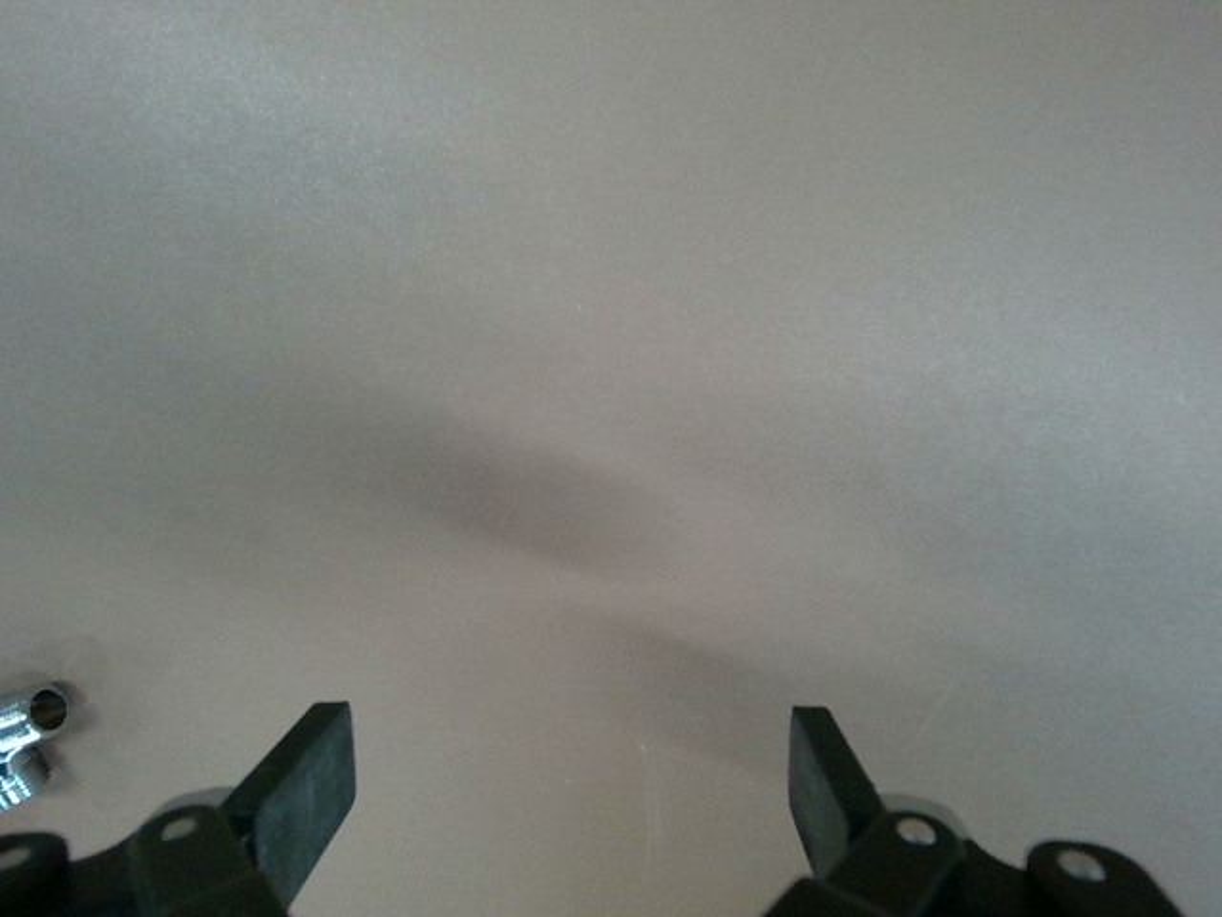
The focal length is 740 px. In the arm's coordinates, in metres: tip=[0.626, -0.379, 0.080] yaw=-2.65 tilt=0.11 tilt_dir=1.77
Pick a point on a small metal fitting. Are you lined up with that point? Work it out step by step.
Small metal fitting: at (35, 711)
Where the gripper would land: (594, 601)
Error right in the image: about -0.196 m
Error up in the image: about -0.037 m
Image right, in the arm's axes = (cos(yaw), sin(yaw)) = (cos(-2.65), sin(-2.65)) = (-0.882, -0.472)
Image up, in the arm's axes = (-sin(yaw), cos(yaw)) = (0.472, -0.882)
Move = error right * image right + error up * image up = -0.196 * (-0.882, -0.472) + (-0.037) * (0.472, -0.882) = (0.155, 0.125) m
Goal = tip + move = (0.626, -0.379) + (0.155, 0.125) = (0.781, -0.254) m
Length of the move = sqrt(0.155^2 + 0.125^2) = 0.199 m
Lined up (within 0.02 m)? 0.199 >= 0.02, so no
